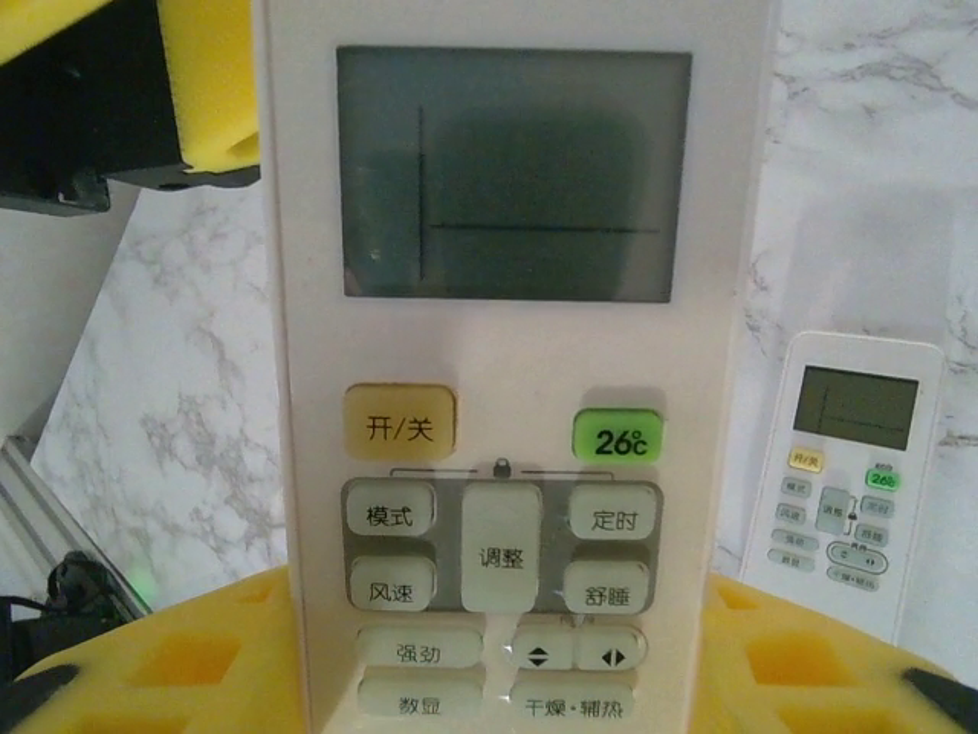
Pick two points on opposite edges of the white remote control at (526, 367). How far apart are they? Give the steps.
Real span ~ 5.2 cm
Edge pixels: (280, 367), (726, 367)
Span in pixels = 726 - 280 = 446 px
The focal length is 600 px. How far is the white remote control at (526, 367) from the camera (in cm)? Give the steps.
Depth = focal length * real span / span in pixels = 600 * 5.2 / 446 = 7.0 cm
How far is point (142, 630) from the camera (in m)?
0.070
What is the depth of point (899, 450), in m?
0.219
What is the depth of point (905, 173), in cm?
25.2
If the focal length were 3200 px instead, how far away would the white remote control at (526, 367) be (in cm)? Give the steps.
Depth = focal length * real span / span in pixels = 3200 * 5.2 / 446 = 37.3 cm
